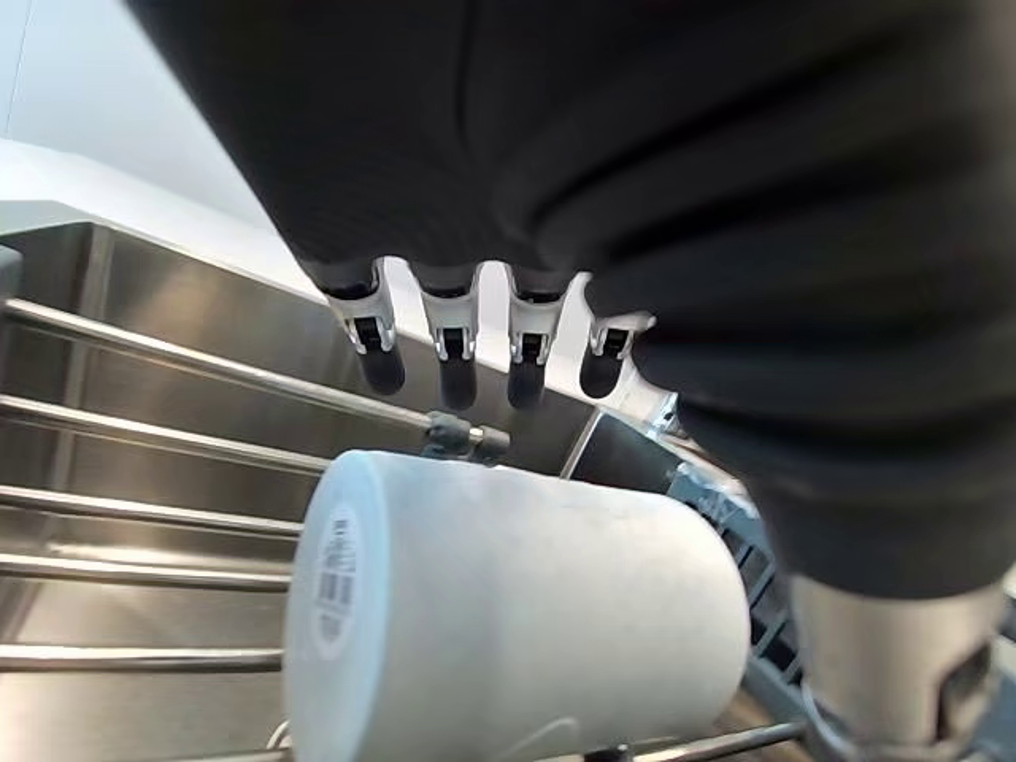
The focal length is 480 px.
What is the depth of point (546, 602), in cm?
10.6
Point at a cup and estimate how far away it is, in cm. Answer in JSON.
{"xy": [523, 621], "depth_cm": 10.2}
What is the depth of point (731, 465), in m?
0.078
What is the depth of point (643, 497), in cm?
15.1
